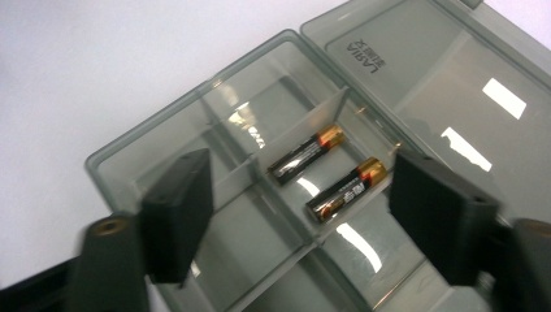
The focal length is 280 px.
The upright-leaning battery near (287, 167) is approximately 0.012m in width.
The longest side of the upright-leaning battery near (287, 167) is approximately 0.049m.
